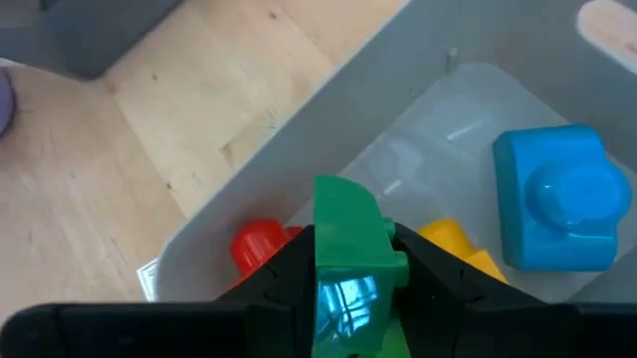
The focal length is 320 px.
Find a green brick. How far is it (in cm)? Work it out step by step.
Location: (347, 261)
Edge pixels: (315, 266), (409, 267)
Span in pixels = sqrt((409 - 315)^2 + (267 - 266)^2) = 94 px
Actual span: about 2.2 cm
Distance from the camera = focal length * actual span / span in pixels = 320 * 2.2 / 94 = 7.5 cm
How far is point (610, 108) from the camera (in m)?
0.13
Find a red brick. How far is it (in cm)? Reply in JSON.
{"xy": [261, 245], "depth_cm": 13.5}
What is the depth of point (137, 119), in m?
0.24
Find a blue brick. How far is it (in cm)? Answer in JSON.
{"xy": [554, 210], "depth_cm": 11.7}
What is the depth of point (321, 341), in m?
0.08
